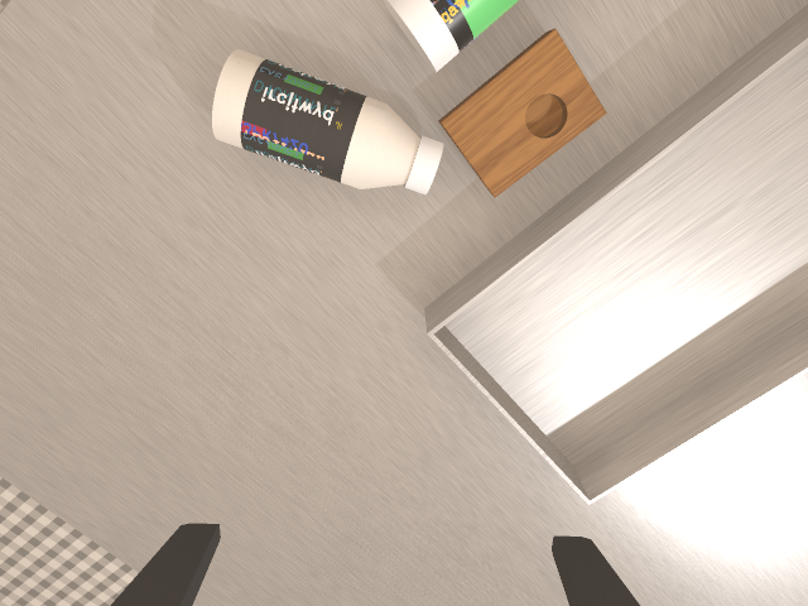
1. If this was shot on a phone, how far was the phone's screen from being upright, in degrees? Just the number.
68
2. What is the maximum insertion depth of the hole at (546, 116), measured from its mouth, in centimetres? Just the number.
1
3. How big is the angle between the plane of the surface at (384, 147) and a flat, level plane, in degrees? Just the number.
28
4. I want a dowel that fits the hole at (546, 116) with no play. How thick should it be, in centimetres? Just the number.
2
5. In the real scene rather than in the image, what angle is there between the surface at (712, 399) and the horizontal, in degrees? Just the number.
90
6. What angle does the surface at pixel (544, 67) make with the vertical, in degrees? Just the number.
90
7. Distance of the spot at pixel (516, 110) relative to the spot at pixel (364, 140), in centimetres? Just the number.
9
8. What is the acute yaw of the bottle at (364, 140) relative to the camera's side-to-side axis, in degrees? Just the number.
19
